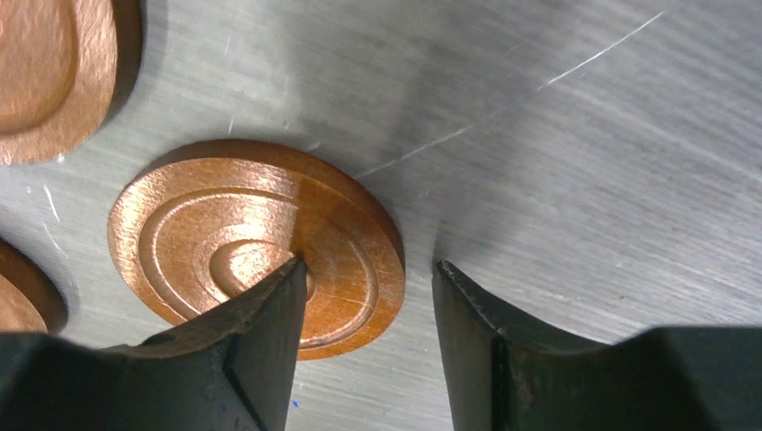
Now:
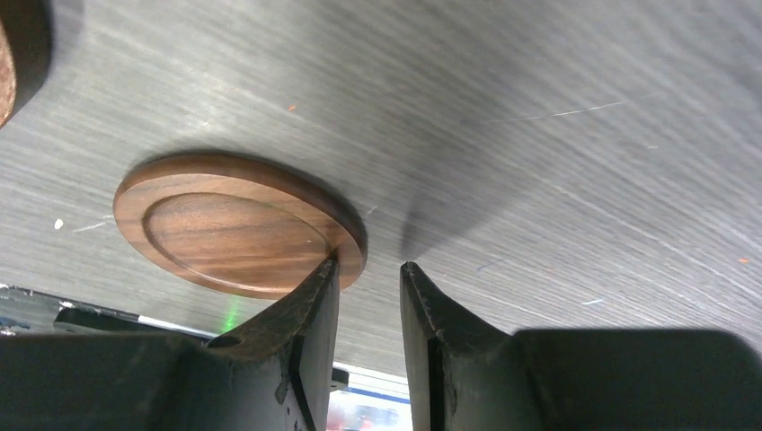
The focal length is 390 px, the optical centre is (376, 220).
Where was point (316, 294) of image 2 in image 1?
on the gripper
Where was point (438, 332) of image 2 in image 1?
on the gripper
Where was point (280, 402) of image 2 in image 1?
on the gripper
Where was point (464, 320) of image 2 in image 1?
on the gripper
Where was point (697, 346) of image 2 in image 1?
on the gripper
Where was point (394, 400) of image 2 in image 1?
out of view
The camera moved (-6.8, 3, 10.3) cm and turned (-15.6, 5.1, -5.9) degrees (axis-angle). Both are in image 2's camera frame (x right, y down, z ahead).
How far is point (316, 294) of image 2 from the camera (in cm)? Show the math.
In image 1: it moves with the camera, so can't triangulate
Depth by eye ≈ 10.4 cm
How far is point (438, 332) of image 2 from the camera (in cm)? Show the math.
In image 1: it moves with the camera, so can't triangulate
Depth by eye ≈ 7.8 cm
